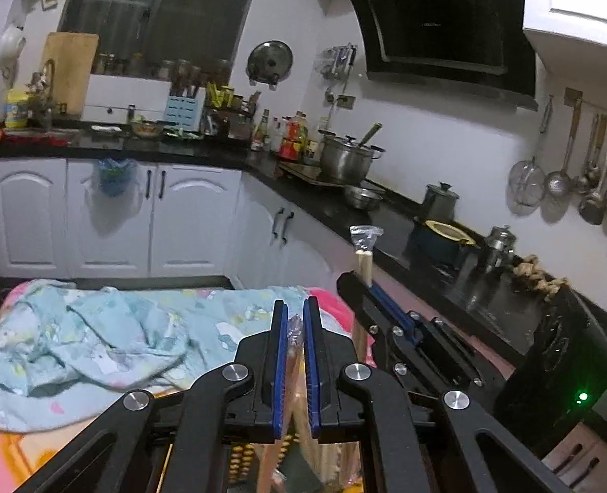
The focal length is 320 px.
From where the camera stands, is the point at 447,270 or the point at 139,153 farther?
the point at 139,153

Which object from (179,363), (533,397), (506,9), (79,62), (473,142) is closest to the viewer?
(533,397)

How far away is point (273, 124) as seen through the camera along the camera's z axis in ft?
6.100

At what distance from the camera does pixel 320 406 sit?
0.072 m

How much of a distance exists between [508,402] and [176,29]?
6.962 feet

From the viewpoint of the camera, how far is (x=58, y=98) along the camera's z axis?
1169 mm

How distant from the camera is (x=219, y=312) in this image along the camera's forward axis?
25.25 inches

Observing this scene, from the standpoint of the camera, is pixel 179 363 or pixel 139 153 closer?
pixel 179 363

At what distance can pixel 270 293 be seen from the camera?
2.545 feet

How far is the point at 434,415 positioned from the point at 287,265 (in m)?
1.107

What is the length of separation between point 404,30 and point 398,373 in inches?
55.93

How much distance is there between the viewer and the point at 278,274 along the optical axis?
4.004 feet

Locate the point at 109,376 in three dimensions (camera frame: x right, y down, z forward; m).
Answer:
(-0.294, 0.202, 0.390)

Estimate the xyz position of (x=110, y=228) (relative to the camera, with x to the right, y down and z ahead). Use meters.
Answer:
(-0.859, -0.075, 1.228)

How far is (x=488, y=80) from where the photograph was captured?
894 millimetres

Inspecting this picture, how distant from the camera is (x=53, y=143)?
36.85 inches

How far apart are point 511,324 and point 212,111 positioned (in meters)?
1.774

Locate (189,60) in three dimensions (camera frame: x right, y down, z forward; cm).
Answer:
(-67.9, -111.6, 158.3)

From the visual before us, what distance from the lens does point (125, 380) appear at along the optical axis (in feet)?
1.289

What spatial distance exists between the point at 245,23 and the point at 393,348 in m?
2.053

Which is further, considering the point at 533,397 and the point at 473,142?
the point at 473,142

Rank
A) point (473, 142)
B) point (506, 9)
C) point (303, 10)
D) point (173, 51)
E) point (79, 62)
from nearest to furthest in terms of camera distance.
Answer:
1. point (506, 9)
2. point (473, 142)
3. point (79, 62)
4. point (173, 51)
5. point (303, 10)

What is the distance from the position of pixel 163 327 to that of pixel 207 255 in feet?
3.643
